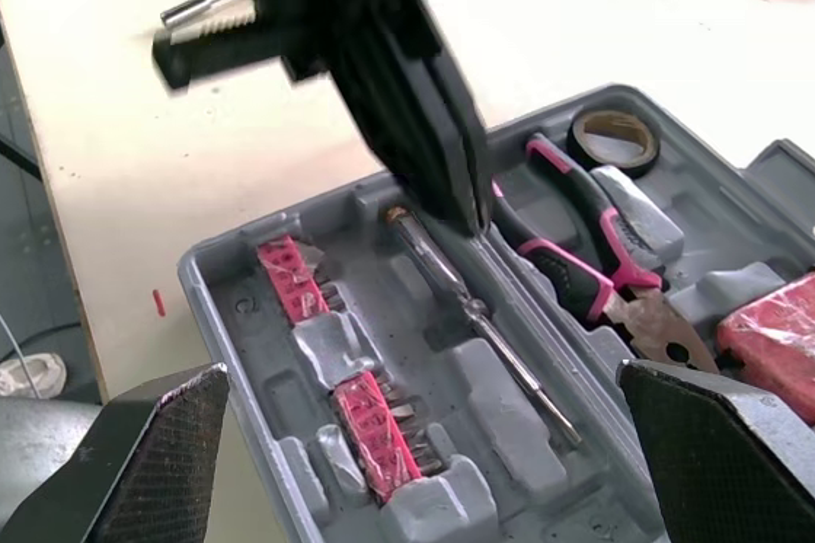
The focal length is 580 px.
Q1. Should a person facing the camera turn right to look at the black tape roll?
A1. No

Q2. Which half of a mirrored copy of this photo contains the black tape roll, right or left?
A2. Left

